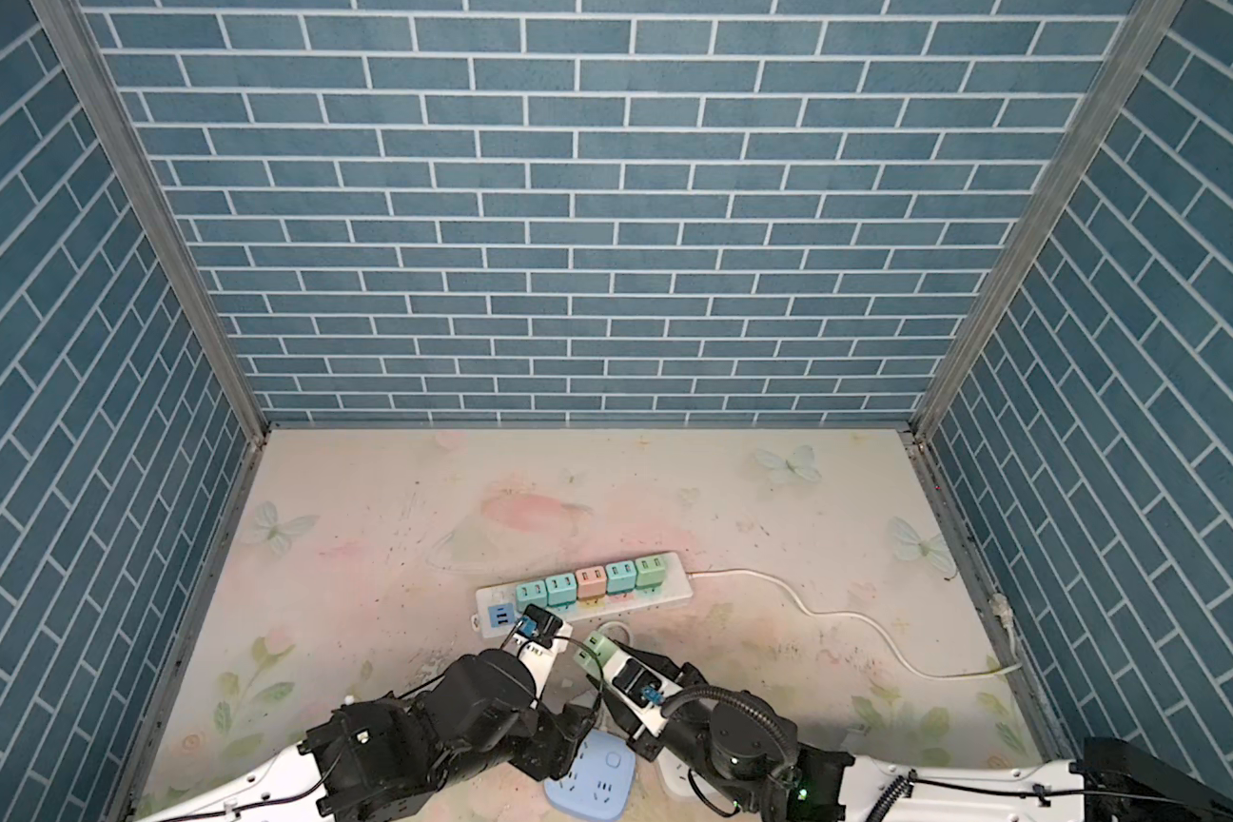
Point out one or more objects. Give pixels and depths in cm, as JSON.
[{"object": "pink plug adapter", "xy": [591, 582], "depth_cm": 95.0}, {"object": "green plug adapter", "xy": [650, 572], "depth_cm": 96.6}]
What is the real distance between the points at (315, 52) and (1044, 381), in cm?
103.1
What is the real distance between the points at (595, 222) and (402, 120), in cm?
27.8
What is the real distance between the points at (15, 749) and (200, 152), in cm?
72.9
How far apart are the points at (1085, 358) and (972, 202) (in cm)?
25.8
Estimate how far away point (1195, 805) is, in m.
0.46
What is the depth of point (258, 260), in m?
1.02
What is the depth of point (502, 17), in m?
0.78
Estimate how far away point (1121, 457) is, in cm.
83.3
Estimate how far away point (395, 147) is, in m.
0.90
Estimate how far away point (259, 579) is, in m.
1.04
